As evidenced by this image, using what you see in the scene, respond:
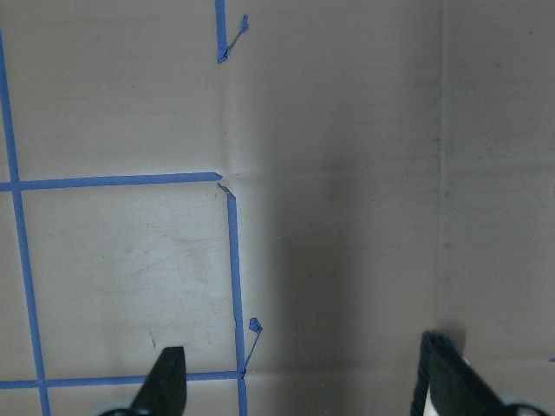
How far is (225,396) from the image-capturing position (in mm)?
489

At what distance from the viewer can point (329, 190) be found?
0.457 m

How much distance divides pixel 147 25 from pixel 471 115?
367 mm

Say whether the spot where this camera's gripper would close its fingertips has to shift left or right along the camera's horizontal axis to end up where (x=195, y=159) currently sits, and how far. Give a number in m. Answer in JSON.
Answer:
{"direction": "left", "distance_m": 0.107}

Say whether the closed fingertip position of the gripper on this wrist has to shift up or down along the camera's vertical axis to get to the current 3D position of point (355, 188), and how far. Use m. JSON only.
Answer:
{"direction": "up", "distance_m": 0.082}

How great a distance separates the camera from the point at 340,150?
17.76 inches

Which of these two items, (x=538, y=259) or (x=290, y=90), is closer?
(x=290, y=90)

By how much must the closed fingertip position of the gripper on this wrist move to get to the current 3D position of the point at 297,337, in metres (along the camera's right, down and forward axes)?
(0.008, 0.095, 0.320)

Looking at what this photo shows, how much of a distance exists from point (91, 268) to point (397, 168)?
37.0cm

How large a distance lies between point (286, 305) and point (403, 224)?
16.6 cm

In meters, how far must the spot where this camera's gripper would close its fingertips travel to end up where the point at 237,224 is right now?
0.310

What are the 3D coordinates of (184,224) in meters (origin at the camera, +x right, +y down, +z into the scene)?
(-0.109, 0.017, 0.461)

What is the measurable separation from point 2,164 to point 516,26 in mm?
587

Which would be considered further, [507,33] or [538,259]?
[538,259]

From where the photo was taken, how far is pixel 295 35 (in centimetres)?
43.4

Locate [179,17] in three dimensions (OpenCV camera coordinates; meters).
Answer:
(-0.107, -0.205, 0.429)

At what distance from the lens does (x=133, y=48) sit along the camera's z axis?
0.433 m

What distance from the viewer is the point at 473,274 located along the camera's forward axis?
473mm

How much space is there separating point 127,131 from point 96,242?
132 mm

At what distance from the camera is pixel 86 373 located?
48.3 cm

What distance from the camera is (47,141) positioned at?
1.461 ft

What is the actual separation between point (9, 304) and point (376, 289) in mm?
431

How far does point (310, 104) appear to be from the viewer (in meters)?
0.444

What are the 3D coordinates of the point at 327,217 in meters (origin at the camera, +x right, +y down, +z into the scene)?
(0.055, 0.009, 0.461)

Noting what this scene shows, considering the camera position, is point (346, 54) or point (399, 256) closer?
point (346, 54)
